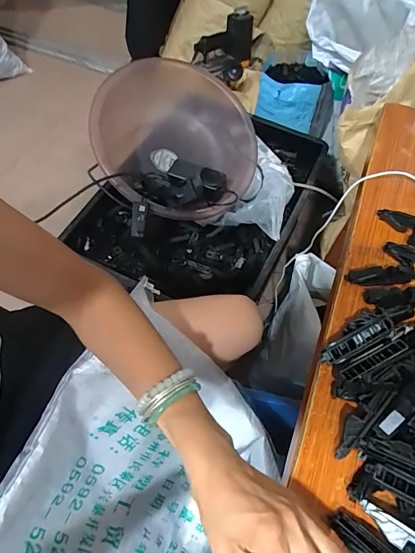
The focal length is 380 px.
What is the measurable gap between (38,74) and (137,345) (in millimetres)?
1585

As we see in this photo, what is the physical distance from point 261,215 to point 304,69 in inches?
19.01

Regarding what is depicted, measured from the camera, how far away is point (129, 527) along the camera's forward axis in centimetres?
54.2

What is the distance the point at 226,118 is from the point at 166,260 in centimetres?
40.2

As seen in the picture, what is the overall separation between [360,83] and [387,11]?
242mm

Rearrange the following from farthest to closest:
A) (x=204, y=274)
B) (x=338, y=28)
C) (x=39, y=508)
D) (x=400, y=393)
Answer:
(x=338, y=28) > (x=204, y=274) > (x=39, y=508) > (x=400, y=393)

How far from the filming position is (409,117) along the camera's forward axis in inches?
22.61

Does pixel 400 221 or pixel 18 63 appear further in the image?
pixel 18 63

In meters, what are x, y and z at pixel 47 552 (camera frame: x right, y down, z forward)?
(-0.180, 0.311, 0.431)

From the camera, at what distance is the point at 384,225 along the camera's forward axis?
47.0 centimetres

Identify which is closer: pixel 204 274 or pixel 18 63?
pixel 204 274

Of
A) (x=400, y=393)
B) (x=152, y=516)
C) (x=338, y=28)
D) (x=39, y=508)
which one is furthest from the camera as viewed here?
(x=338, y=28)

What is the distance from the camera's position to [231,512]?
0.882 ft

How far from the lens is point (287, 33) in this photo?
1.252m

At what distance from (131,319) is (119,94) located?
2.287ft

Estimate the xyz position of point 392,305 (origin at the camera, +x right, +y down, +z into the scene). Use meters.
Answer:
(0.195, 0.031, 0.402)

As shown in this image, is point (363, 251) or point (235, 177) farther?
point (235, 177)

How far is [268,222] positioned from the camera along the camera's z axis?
823mm

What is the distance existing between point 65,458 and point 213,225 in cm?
57.3

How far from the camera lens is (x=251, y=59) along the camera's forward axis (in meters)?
1.307

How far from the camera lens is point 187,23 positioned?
130.7 cm

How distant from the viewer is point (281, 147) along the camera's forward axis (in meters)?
1.019

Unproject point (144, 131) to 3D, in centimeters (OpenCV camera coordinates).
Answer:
(-15.9, -36.3, 96.2)
